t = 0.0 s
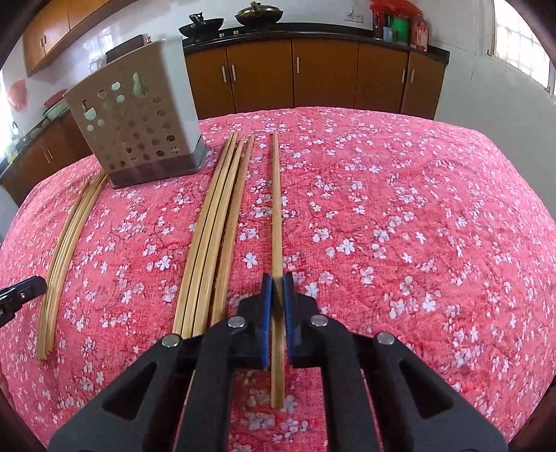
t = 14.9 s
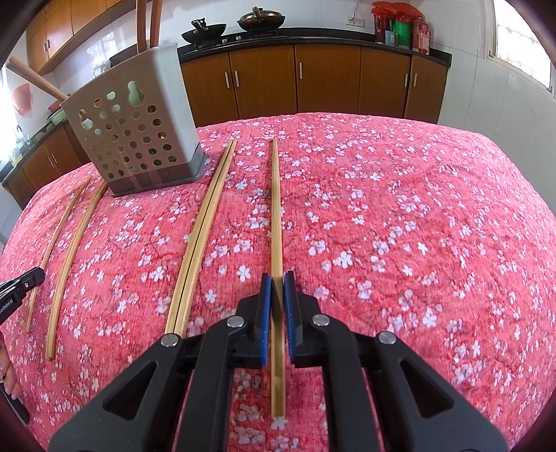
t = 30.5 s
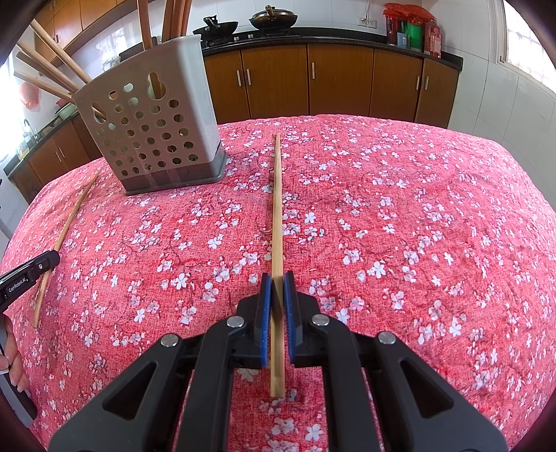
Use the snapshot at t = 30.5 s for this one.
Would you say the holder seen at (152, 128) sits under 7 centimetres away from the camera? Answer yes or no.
No.
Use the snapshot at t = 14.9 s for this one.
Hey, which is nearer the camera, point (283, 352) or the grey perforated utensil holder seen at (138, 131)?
Point (283, 352).
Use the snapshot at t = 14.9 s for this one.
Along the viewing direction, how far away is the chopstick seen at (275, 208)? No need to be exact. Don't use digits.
Seventeen centimetres.
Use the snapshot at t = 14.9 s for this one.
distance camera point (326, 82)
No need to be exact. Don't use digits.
One hundred nine centimetres.
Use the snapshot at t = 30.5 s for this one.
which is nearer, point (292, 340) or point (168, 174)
Point (292, 340).
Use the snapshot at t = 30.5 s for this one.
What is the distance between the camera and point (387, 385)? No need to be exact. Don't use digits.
Four centimetres.
